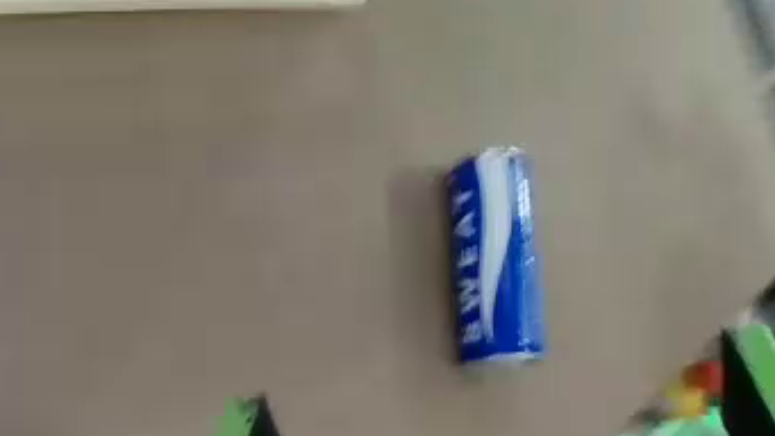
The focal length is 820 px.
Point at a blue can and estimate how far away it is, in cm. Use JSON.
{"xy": [489, 187], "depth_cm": 49.7}
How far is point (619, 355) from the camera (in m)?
0.632
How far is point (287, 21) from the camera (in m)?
0.460
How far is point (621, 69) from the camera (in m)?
0.769
